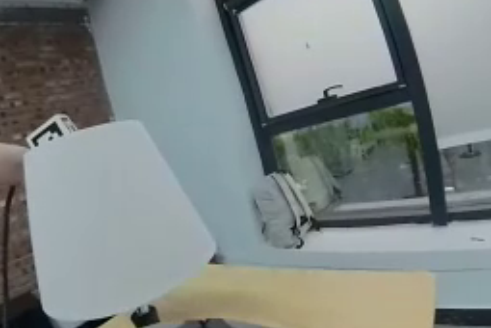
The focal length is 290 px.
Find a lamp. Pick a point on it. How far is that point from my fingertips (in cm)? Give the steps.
Where the fingertips would meet: pixel (186, 314), depth ≈ 10.7 cm
Lamp: pixel (116, 232), depth ≈ 25.5 cm
Forward = object depth - fingertip depth = 25.5 - 10.7 = 14.8 cm
Right of the fingertips ≈ -7.3 cm
Down from the fingertips ≈ -0.3 cm
Straight-line distance = √(forward² + right² + down²) = √(14.8² + (-7.3)² + (-0.3)²) = 16.5 cm
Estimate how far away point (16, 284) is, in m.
1.688
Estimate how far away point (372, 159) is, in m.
1.473
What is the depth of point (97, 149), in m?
0.268
